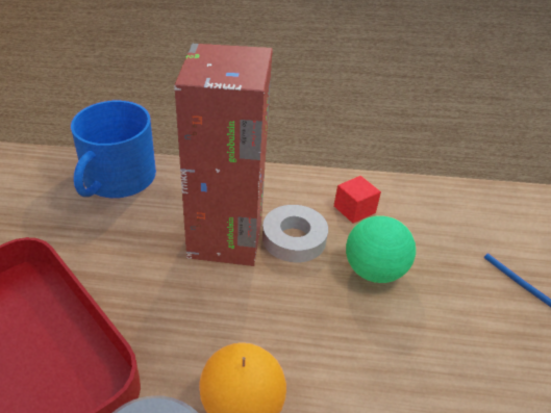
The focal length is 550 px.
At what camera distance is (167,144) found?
2280 millimetres

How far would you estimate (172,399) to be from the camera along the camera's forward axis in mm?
341

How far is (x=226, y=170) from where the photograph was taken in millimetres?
487

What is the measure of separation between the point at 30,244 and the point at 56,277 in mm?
42

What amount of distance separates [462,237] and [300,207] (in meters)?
0.174

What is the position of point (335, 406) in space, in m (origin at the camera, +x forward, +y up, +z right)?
(0.466, -0.165, 0.049)

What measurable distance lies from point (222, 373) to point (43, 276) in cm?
23.9

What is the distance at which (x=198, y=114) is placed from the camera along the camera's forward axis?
17.74 inches

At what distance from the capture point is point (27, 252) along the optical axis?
54.1cm

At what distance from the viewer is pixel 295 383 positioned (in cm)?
47.8

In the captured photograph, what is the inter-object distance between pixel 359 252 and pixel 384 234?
2.8cm

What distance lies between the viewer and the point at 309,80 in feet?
8.888

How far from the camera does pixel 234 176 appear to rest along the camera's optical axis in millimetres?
492

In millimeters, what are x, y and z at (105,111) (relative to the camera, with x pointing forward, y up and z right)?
(652, 116, -205)
